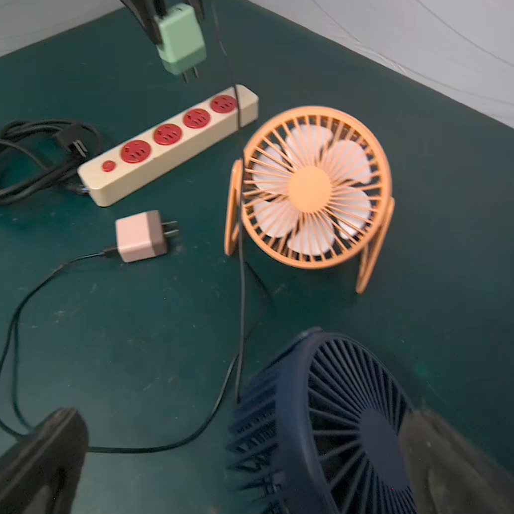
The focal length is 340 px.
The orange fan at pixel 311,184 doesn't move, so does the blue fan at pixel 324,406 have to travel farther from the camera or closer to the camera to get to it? Farther
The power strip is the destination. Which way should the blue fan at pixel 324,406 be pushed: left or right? Left
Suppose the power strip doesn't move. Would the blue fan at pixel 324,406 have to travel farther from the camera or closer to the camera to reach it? Farther
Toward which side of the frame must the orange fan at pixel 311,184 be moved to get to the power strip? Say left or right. Left
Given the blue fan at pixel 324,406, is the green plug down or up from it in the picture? Up
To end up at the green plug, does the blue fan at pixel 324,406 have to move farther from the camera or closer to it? Farther
